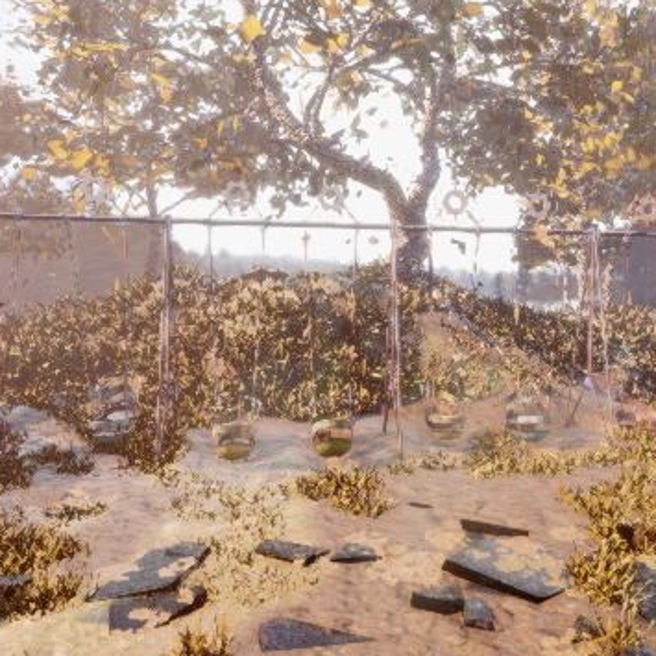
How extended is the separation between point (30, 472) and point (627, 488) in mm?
13569

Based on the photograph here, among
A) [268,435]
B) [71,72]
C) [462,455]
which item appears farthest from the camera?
[71,72]

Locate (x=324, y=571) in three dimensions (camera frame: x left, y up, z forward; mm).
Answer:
(-3, -3739, 9193)

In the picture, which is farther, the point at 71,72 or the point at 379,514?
the point at 71,72

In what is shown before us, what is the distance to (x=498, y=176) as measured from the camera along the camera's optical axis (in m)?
49.3

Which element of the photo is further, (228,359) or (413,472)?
(228,359)

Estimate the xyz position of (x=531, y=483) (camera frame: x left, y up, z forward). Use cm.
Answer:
(-467, -353, 1302)

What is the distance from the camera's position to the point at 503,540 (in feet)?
32.4

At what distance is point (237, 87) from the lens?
151 feet

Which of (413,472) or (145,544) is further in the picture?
(413,472)

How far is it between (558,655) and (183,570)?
547 centimetres

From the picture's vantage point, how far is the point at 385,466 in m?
14.9

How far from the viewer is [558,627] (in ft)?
24.4

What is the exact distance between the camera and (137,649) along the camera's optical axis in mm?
7520

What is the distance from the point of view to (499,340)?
24.3 metres

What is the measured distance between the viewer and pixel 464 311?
2611cm

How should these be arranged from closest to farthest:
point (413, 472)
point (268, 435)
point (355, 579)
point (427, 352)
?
point (355, 579) < point (413, 472) < point (268, 435) < point (427, 352)

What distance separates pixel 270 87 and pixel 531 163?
2779cm

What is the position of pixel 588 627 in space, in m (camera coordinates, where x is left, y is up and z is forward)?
(-3.37, -3.85, 7.31)

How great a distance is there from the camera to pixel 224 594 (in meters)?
8.73

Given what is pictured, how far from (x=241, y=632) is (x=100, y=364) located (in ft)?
75.9

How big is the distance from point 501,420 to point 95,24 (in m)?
20.3

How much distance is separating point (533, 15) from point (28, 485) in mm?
26245
